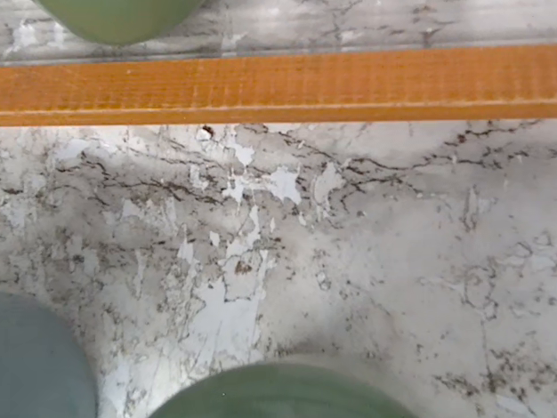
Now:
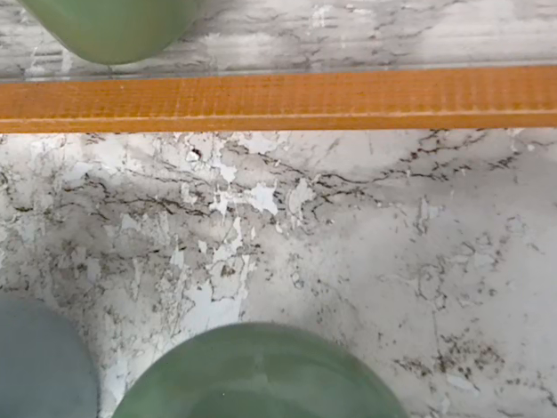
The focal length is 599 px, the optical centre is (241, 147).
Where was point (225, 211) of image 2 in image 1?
[241, 198]
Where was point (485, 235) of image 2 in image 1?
[544, 234]
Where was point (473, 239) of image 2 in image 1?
[531, 239]
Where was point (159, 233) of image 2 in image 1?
[165, 222]
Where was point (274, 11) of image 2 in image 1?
out of view
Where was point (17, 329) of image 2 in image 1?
out of view
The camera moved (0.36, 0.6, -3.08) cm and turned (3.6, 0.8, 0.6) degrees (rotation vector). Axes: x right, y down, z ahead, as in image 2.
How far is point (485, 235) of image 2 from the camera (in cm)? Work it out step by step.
In image 1: (544, 234)
Lens distortion: small, but non-square pixels can throw off triangulation
Depth by eye ≈ 21.1 cm
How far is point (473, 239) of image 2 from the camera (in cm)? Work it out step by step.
In image 1: (531, 239)
Lens distortion: small, but non-square pixels can throw off triangulation
Depth by eye ≈ 21.2 cm
